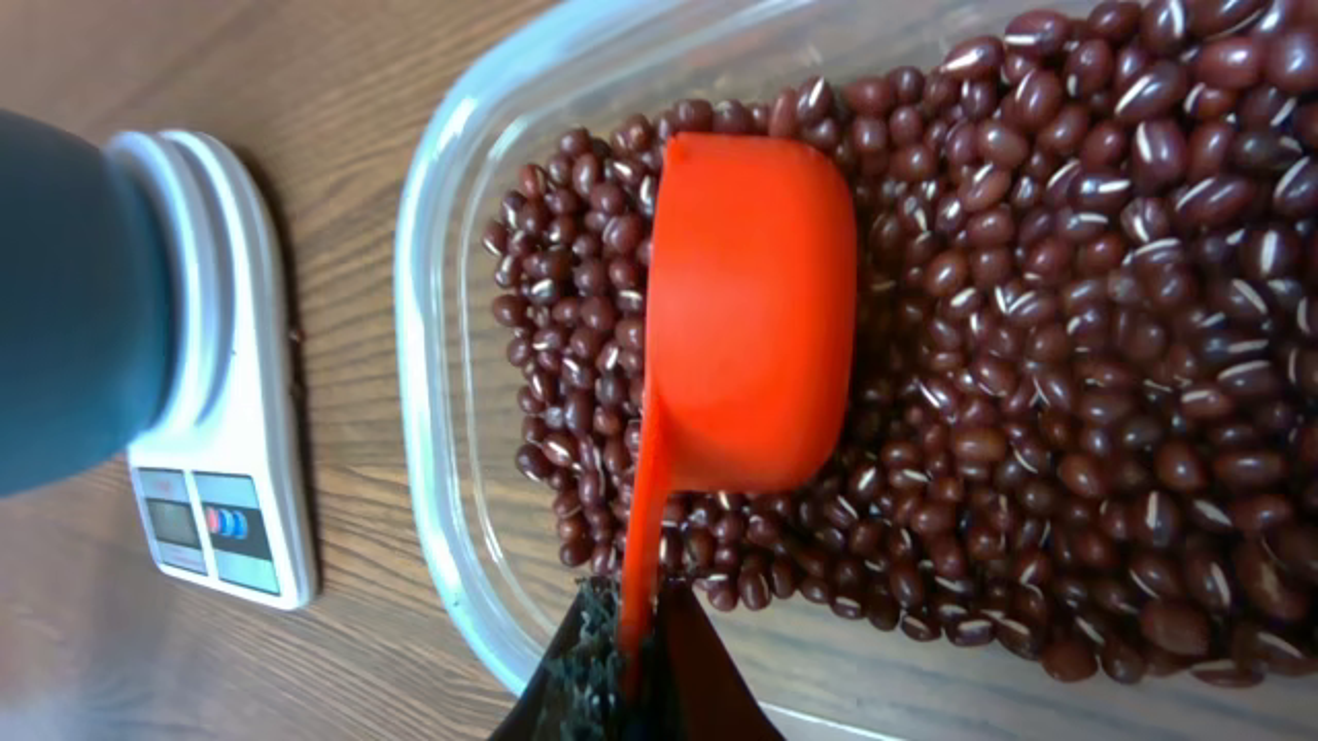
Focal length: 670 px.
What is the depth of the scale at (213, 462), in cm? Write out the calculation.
True size ≈ 21.2 cm
Opposite edges: (178, 132), (230, 593)
Size in pixels = sqrt((230 - 178)^2 + (593 - 132)^2) = 464 px
Depth = focal length * true size / size in pixels = 670 * 21.2 / 464 = 30.6 cm
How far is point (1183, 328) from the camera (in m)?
0.09
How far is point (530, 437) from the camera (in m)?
0.14
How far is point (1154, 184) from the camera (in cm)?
8.8
